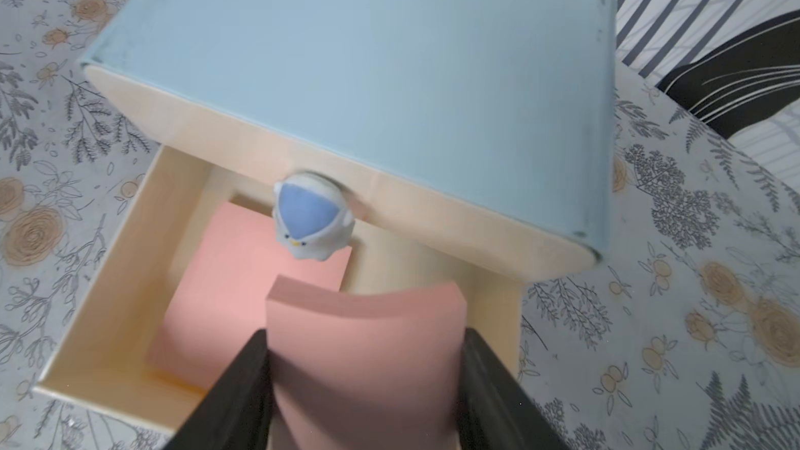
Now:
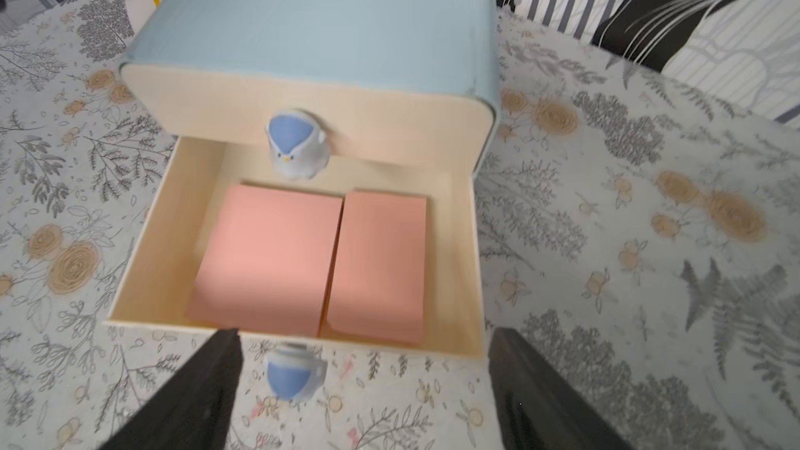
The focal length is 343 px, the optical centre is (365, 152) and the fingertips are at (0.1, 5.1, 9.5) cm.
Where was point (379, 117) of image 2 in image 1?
[437, 215]
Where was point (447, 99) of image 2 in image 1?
[545, 234]
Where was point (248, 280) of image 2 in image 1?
[224, 330]
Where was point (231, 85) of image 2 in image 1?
[236, 128]
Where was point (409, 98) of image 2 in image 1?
[489, 216]
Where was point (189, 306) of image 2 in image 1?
[152, 348]
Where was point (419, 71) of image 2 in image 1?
[508, 180]
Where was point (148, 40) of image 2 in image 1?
[129, 32]
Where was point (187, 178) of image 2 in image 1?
[169, 187]
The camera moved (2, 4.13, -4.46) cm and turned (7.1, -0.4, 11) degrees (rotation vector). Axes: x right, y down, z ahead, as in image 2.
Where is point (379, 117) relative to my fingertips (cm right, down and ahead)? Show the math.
In image 1: (437, 215)
Lens distortion: small
Without the rotation = (437, 215) rotated by (-7.1, 0.4, -11) degrees = (457, 244)
Shift in y = 244 − 117 = 127 px
Pixels from centre = 244 − 152 = 92 px
Depth = (focal length × move down − pixels from centre × move ahead) ÷ shift = (343 × 4.13 − 92 × (-4.46)) ÷ 127 = (1416.59 − (-410.32)) ÷ 127 = 1826.91 ÷ 127 = 14.4 cm
Right of the camera ≈ 0.6 cm
Down from the camera ≈ -1.3 cm
From the fingertips = (right, down, depth) − fingertips = (0.6, -1.3, 14.4) − (0.1, 5.1, 9.5) = (0.5, -6.4, 4.9) cm
Between the fingers? no
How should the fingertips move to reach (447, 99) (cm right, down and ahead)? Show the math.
In image 1: (545, 234)
Lens distortion: small
Without the rotation = (545, 234) rotated by (-7.1, 0.4, -11) degrees = (571, 243)
Shift in y = 243 − 99 = 144 px
Pixels from centre = 243 − 152 = 91 px
Depth = (focal length × move down − pixels from centre × move ahead) ÷ shift = (343 × 4.13 − 91 × (-4.46)) ÷ 144 = (1416.59 − (-405.86)) ÷ 144 = 1822.45 ÷ 144 = 12.7 cm
Right of the camera ≈ 3.0 cm
Down from the camera ≈ -1.8 cm
From the fingertips = (right, down, depth) − fingertips = (3.0, -1.8, 12.7) − (0.1, 5.1, 9.5) = (2.9, -6.9, 3.2) cm
Between the fingers? no
